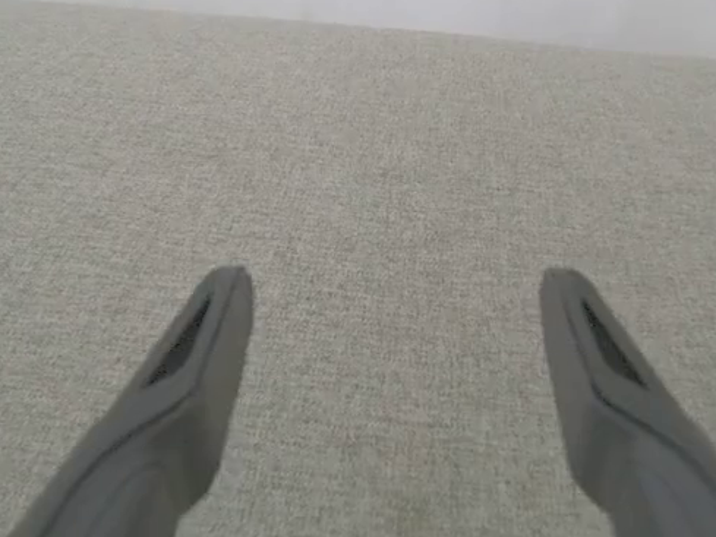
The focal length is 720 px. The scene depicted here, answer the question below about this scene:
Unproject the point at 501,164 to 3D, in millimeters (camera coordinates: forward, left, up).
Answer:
(247, -49, 36)

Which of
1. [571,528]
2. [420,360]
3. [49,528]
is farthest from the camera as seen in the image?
[420,360]

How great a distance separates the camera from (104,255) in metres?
0.203

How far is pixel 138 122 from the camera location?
257 millimetres

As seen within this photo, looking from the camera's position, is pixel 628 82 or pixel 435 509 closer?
pixel 435 509

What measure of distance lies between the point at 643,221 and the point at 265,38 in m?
0.194

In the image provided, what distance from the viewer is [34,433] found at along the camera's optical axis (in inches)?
6.41

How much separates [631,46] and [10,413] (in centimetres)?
44.4

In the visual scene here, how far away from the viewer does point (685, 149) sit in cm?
26.3

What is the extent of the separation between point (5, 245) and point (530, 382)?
14.6cm

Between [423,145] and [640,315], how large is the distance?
0.098 meters

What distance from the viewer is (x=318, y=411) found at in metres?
0.169

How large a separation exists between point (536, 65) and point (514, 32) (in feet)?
0.561

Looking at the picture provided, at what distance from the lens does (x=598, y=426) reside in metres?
0.083

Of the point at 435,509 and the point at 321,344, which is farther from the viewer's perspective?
the point at 321,344

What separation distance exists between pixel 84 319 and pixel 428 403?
8.7 cm

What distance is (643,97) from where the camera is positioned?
0.986 feet

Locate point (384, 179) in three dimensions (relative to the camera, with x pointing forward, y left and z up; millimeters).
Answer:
(236, -8, 29)

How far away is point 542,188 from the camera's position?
237 millimetres

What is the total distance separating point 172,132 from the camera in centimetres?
25.4

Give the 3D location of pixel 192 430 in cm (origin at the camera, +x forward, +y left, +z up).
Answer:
(8.5, 1.9, -1.8)

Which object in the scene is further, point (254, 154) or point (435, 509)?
point (254, 154)

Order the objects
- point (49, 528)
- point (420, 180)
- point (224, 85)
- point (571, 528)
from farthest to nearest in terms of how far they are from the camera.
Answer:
point (224, 85), point (420, 180), point (571, 528), point (49, 528)
